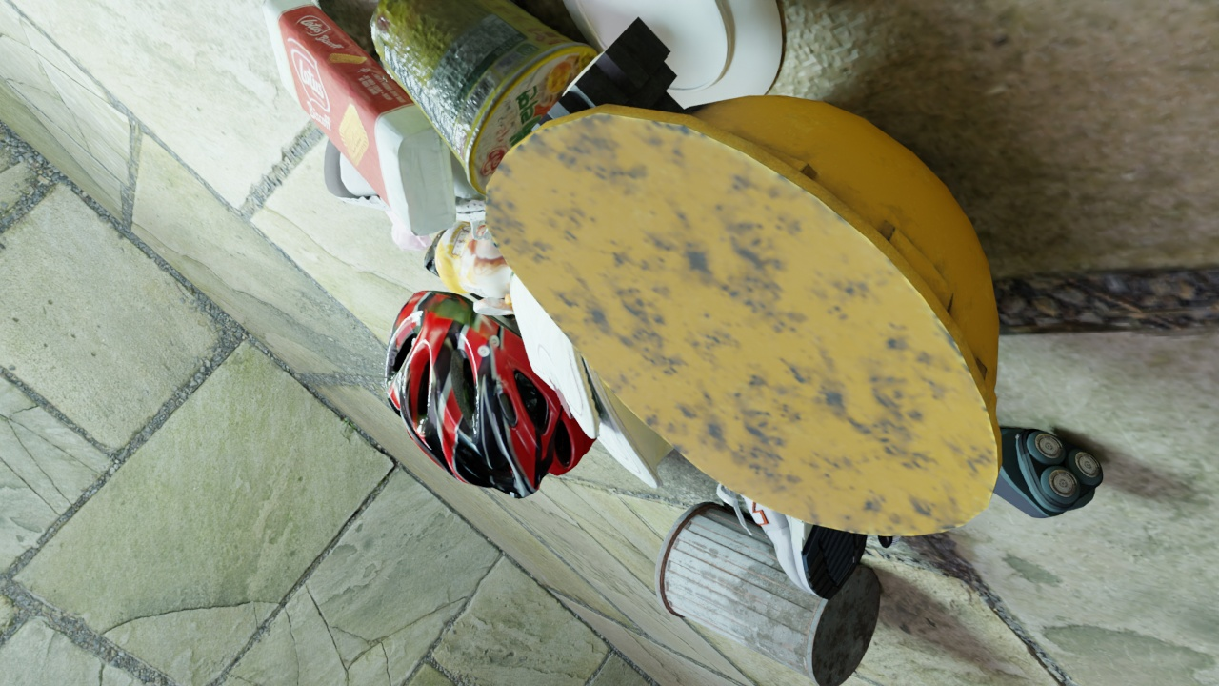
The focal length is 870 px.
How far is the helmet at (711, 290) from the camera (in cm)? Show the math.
Opposite edges: (509, 264), (989, 264)
True size ≈ 22.5 cm
Apparent size = 989 - 509 = 480 px
Depth = focal length × true size / apparent size = 870 × 22.5 / 480 = 40.8 cm
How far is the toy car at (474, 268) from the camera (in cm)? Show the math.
Opposite edges: (478, 224), (478, 313)
True size ≈ 8.2 cm
Apparent size = 313 - 224 = 89 px
Depth = focal length × true size / apparent size = 870 × 8.2 / 89 = 80.2 cm
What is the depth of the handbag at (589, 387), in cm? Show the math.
Opposite edges: (509, 296), (660, 462)
True size ≈ 15.8 cm
Apparent size = √((660 - 509)² + (462 - 296)²) = 224 px
Depth = focal length × true size / apparent size = 870 × 15.8 / 224 = 61.4 cm
